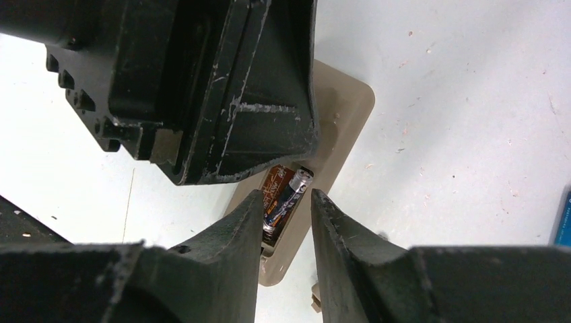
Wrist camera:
* **fingertip-to-dark battery at x=282, y=205 distance:** 1.5 cm
